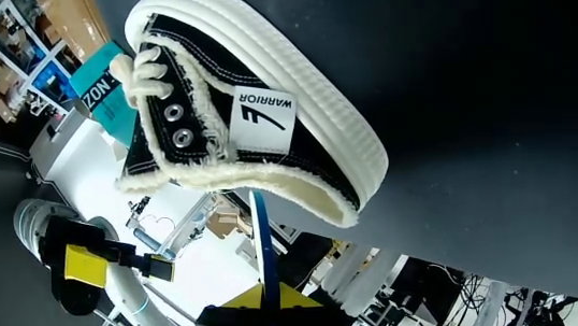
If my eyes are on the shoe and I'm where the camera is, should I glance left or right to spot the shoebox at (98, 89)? Left.
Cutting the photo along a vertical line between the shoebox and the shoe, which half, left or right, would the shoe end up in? Right.
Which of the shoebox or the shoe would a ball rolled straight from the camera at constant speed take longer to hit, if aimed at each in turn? The shoebox.
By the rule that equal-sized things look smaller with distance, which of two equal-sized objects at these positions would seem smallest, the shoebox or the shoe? The shoebox.
